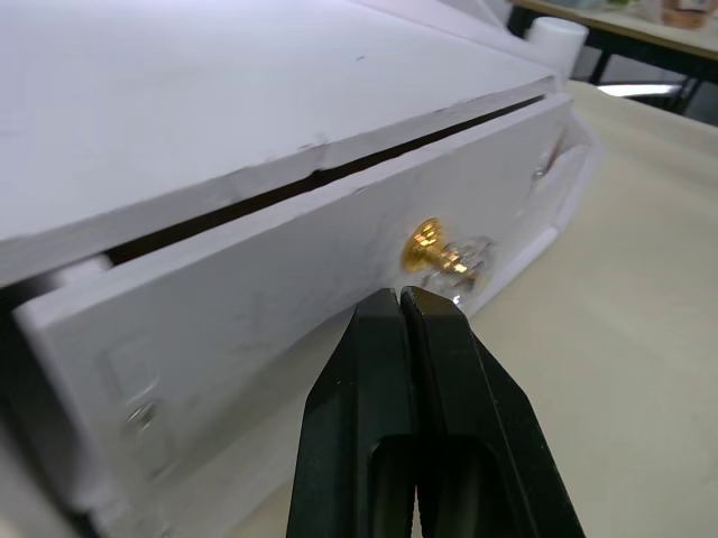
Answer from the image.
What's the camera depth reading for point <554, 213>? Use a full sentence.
Relative to the camera, point <554, 213> sits at a depth of 10.3 inches.
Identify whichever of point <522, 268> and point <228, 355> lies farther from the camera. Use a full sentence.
Of point <522, 268> and point <228, 355>, the camera is farther from point <522, 268>.
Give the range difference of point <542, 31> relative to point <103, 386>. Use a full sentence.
Compared with point <103, 386>, point <542, 31> is farther from the lens by 6.0 inches.
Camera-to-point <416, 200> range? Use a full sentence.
The camera's distance to point <416, 200> comes out to 3.6 inches.
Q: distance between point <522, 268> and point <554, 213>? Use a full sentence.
Going straight from point <522, 268> to point <554, 213> covers 1.8 inches.
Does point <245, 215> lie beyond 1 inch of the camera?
yes
